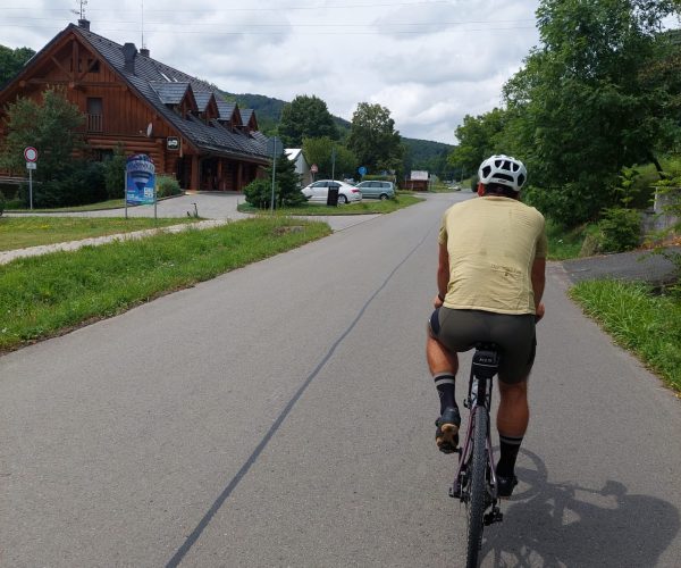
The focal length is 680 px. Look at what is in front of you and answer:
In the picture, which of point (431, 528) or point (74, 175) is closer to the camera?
point (431, 528)

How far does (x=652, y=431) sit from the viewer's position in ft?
16.4

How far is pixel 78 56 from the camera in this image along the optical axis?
4091 centimetres

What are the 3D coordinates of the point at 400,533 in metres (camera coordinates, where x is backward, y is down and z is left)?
(-3.39, 1.23, -0.30)

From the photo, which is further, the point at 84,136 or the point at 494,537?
the point at 84,136

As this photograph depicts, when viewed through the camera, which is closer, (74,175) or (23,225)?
(23,225)

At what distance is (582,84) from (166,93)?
3106cm

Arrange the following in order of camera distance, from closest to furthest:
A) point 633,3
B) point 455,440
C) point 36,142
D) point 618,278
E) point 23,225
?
point 455,440, point 618,278, point 633,3, point 23,225, point 36,142

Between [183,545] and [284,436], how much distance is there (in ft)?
4.69

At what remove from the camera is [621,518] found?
3631 millimetres

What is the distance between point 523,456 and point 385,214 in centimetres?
3115

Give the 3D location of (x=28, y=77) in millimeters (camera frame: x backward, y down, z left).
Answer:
(-41281, -12429, 18797)

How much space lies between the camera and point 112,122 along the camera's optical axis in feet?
135

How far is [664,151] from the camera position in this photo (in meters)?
17.5

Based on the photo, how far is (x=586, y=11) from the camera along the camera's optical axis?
17.4 m

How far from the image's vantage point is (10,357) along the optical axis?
6645 millimetres

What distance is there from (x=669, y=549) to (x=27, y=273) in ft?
30.9

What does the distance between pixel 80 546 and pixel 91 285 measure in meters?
8.00

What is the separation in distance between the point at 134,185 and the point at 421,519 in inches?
818

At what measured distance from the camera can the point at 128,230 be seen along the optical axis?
19.0 meters

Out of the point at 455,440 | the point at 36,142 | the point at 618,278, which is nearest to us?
the point at 455,440

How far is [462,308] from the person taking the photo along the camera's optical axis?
3.19 m

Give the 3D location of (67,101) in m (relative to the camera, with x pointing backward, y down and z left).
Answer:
(-38.53, -10.26, 15.37)
